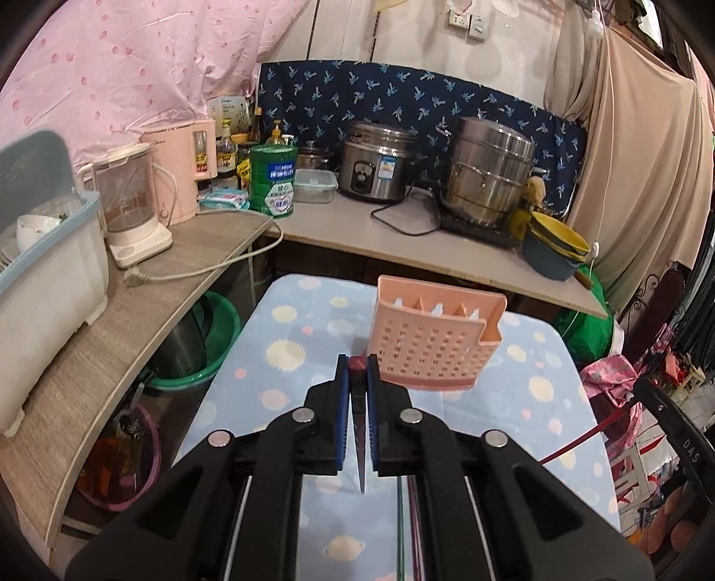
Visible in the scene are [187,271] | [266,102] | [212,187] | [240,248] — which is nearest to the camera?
[187,271]

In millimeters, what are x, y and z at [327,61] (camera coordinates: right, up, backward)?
(-124, 931, -828)

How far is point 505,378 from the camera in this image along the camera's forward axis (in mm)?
423

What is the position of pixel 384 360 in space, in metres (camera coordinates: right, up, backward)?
(0.037, -0.098, -0.372)

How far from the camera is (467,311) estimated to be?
38.4 centimetres

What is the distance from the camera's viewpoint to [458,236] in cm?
81.0

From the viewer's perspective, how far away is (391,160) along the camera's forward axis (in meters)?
0.800

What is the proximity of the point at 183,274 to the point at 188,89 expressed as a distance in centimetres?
67.4

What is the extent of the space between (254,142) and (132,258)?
0.710 metres

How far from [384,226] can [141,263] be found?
2.059ft

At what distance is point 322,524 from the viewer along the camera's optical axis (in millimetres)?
221

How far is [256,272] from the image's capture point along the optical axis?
0.843 m

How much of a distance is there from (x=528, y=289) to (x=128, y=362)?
856mm

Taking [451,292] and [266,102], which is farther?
[266,102]

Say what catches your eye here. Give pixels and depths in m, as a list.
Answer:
- kettle (134, 201): 0.418 m
- dark red chopstick (358, 416): 0.118 m
- pink perforated utensil holder (436, 340): 0.335 m
- blue dotted cloth (286, 340): 0.438 m
- rice cooker (376, 166): 0.804 m
- steel steamer pot (492, 170): 0.672 m

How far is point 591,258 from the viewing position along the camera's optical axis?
2.420ft

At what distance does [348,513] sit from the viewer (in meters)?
0.236

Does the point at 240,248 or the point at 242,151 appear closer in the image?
the point at 240,248
